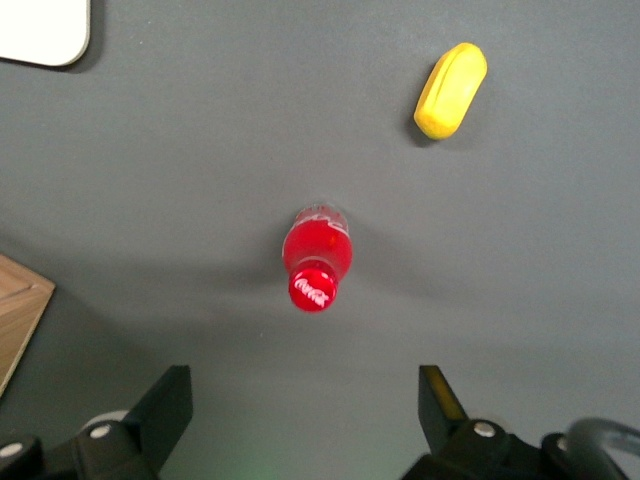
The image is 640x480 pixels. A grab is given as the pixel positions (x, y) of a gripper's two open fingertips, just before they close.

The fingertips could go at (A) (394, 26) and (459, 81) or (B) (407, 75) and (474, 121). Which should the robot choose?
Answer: B

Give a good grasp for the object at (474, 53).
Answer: [[416, 79], [471, 108]]

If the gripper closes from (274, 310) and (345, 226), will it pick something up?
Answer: Yes

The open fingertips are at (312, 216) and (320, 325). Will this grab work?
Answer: Yes

